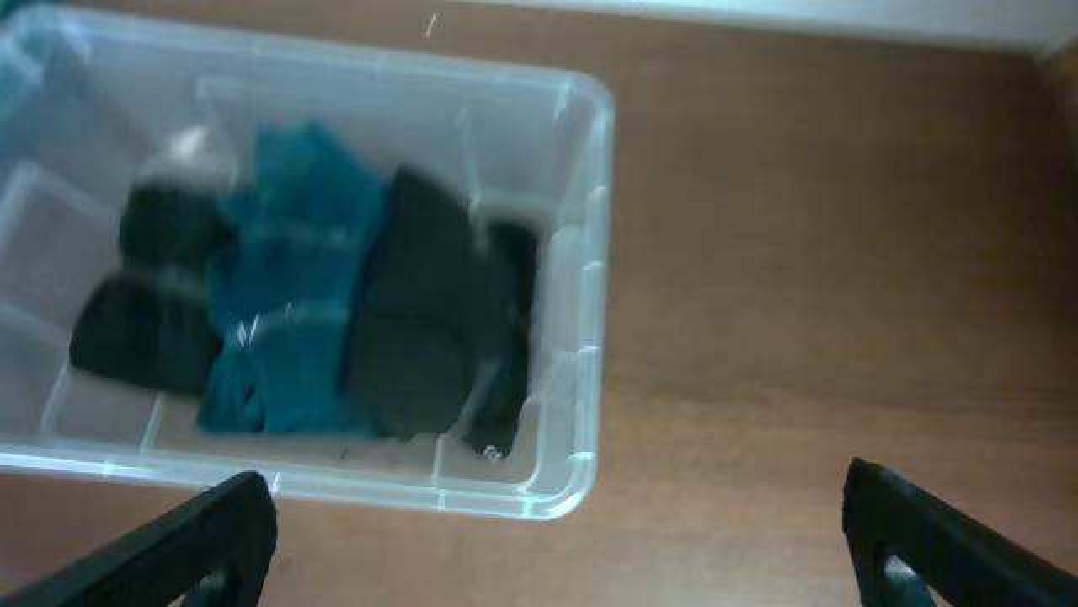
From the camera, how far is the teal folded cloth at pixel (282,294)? 0.355 metres
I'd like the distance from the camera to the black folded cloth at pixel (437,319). 0.334 metres
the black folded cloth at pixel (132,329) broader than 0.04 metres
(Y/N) Y
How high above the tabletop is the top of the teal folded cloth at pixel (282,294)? 0.089 metres
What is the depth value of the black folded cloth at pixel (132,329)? 0.371 metres
